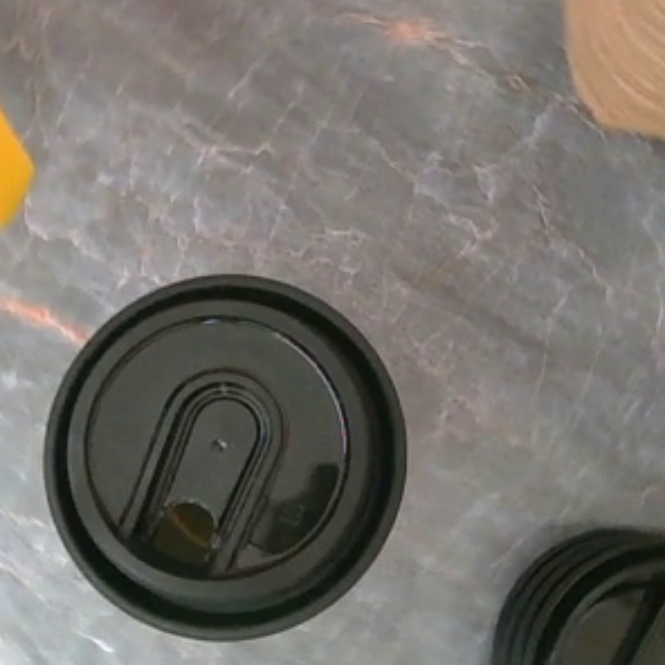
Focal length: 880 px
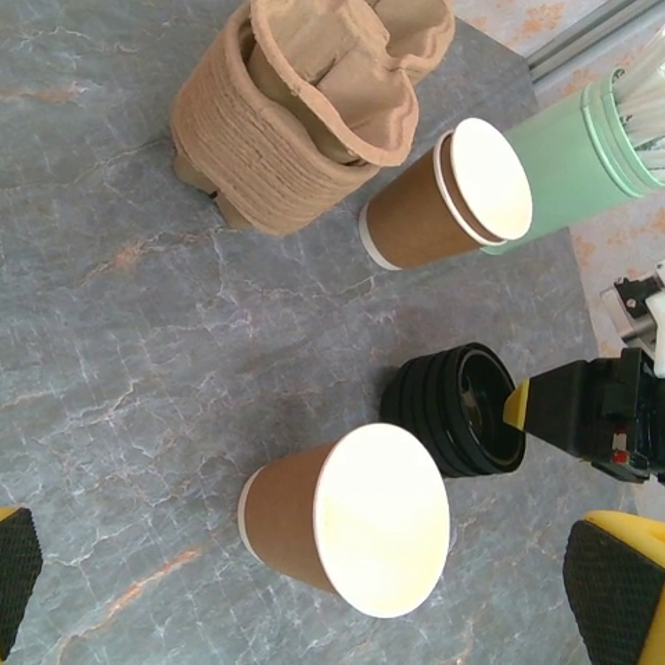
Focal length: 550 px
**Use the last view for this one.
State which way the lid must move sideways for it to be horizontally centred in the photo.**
left

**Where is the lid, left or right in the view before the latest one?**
left

